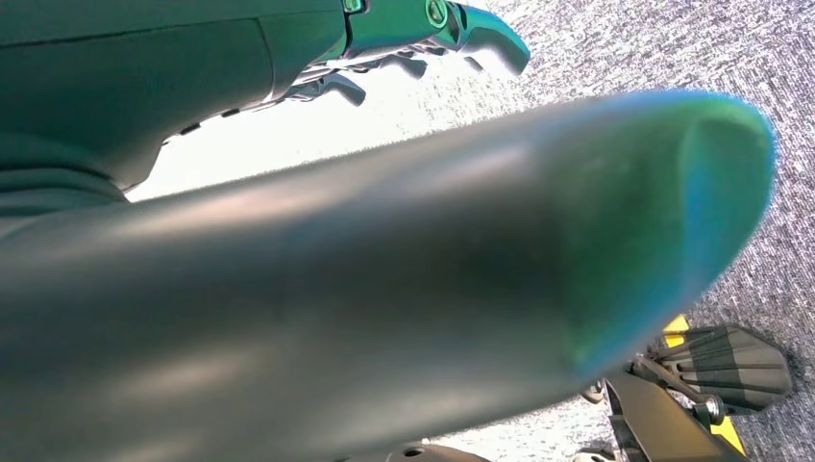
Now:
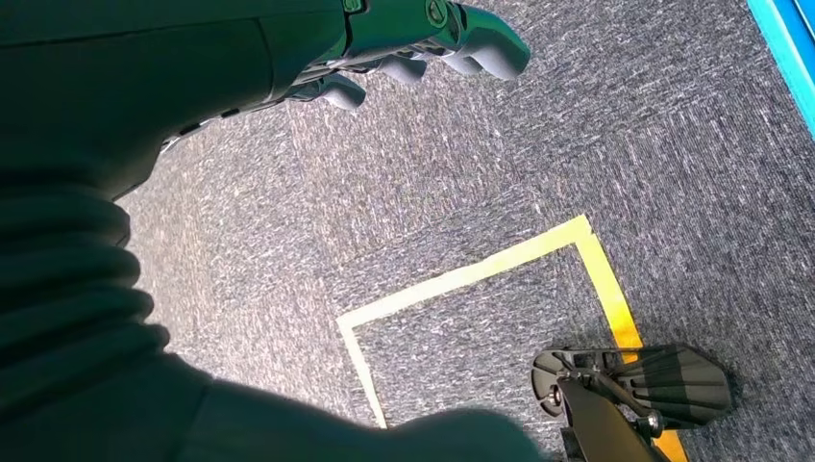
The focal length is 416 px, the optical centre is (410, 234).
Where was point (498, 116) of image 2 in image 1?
[524, 95]
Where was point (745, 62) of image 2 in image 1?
[799, 15]
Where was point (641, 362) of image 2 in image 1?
[688, 345]
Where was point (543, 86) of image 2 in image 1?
[571, 59]
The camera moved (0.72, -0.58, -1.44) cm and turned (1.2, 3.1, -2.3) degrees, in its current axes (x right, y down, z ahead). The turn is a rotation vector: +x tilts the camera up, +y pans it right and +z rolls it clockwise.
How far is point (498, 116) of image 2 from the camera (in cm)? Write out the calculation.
Match in image 1: (524, 95)
Lens distortion: small
Without the rotation = (524, 95) rotated by (-1.2, -3.1, 2.3) degrees = (505, 111)
Disparity in x = 505 - 498 = 7 px, too small to triangulate
Depth ~ 62.0 cm
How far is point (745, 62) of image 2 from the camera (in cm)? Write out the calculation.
Match in image 1: (799, 15)
Lens distortion: small
Without the rotation = (799, 15) rotated by (-1.2, -3.1, 2.3) degrees = (763, 50)
Disparity in x = 763 - 745 = 18 px
Pixels from centre = 763 - 410 = 353 px
Depth = (focal length * move right - pixels from centre * move ahead) / disparity = (416 * 0.72 - 353 * (-1.44)) / 18 = (299.52 - (-508.32)) / 18 = 807.84 / 18 = 44.9 cm
